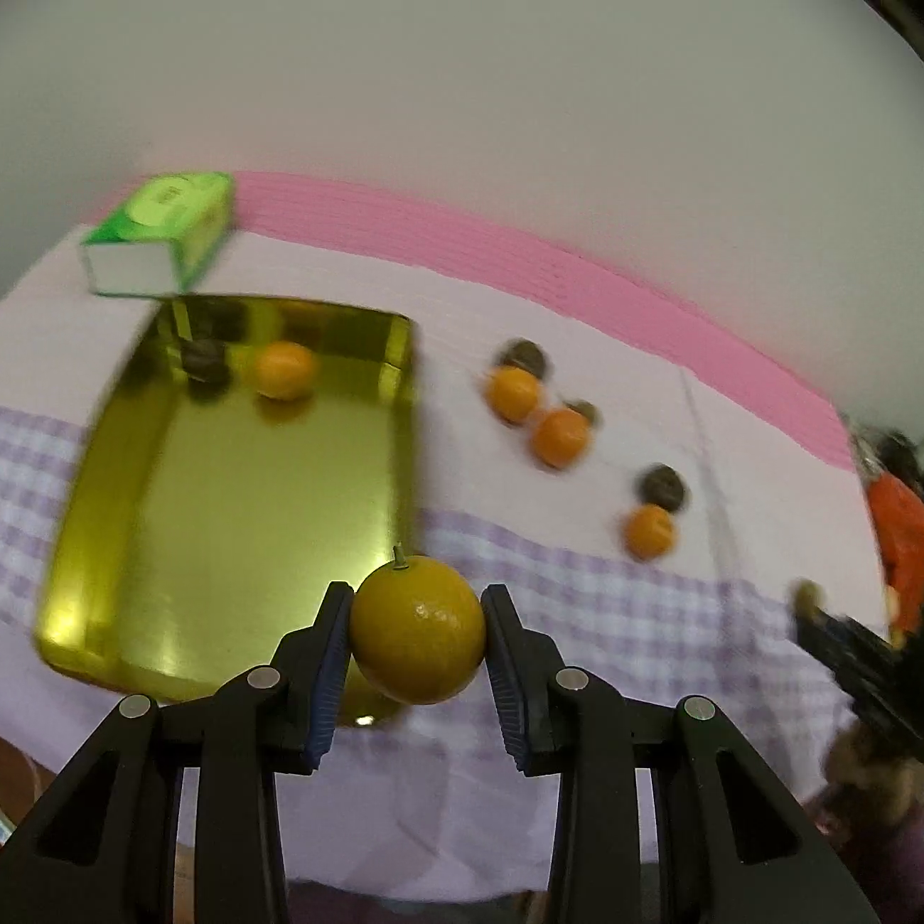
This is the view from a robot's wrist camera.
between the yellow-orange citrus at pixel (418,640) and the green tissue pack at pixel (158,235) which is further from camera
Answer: My answer is the green tissue pack.
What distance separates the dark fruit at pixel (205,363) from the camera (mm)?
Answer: I'd estimate 249 mm.
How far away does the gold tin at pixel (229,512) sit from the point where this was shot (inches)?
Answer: Around 9.0 in.
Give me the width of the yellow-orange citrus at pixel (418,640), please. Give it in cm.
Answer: I'd say 3.2 cm.
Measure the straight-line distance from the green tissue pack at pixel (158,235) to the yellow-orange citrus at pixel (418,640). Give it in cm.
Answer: About 32.9 cm, straight-line.
